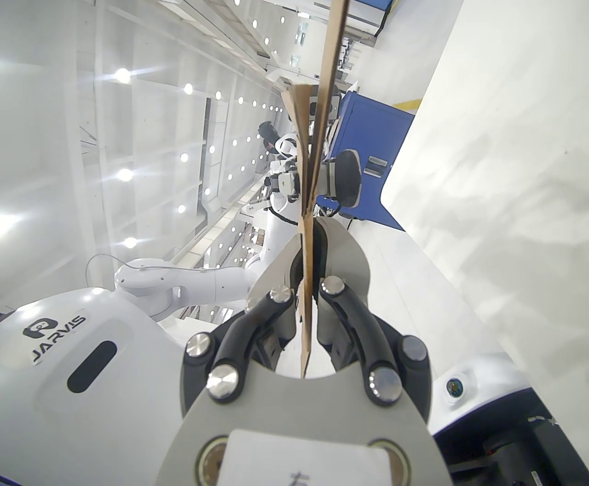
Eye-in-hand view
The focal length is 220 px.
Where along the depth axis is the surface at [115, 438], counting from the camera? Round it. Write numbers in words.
Eight inches
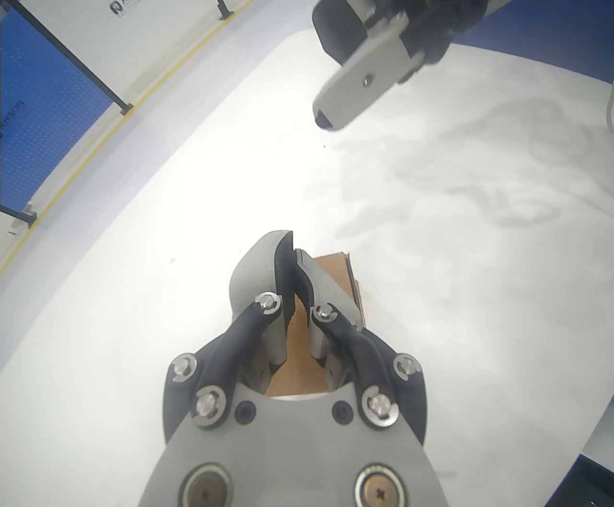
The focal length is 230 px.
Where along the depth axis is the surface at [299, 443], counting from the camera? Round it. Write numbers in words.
Two inches
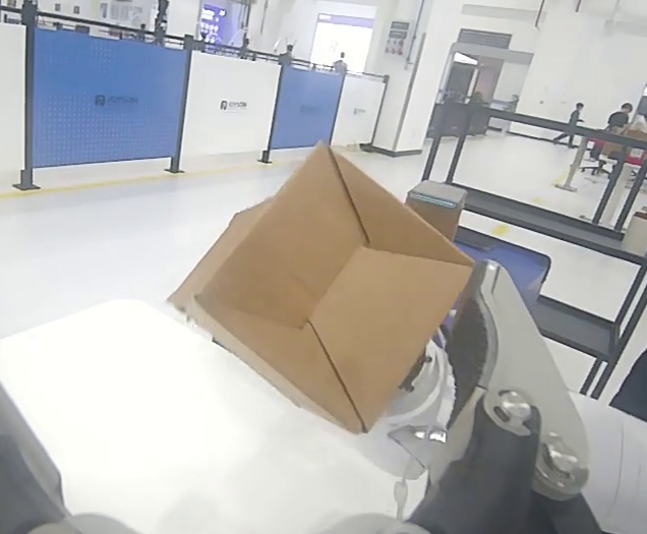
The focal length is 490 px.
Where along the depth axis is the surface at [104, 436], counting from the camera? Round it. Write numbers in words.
Twenty-two inches
